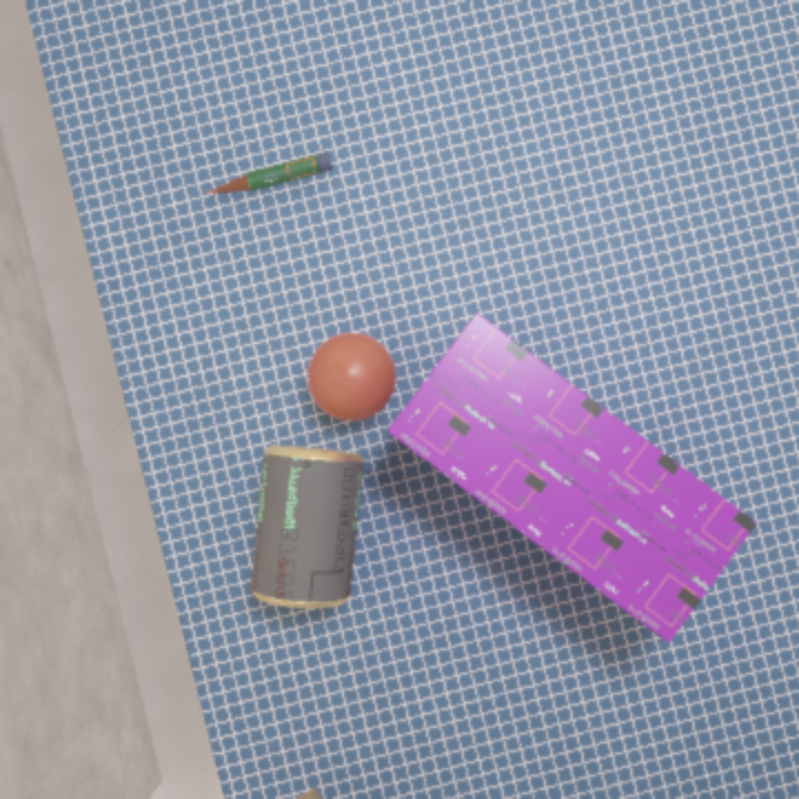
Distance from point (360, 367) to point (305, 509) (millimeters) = 108
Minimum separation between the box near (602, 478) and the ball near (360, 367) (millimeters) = 15
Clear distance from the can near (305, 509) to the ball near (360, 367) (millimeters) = 24
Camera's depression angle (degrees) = 88
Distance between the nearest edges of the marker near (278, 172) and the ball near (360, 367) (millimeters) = 133
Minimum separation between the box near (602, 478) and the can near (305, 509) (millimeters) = 31
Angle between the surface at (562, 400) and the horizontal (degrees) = 0
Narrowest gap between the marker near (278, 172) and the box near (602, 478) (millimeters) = 168
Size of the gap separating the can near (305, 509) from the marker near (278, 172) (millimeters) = 202
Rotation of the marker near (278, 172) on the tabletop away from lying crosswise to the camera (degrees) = 15
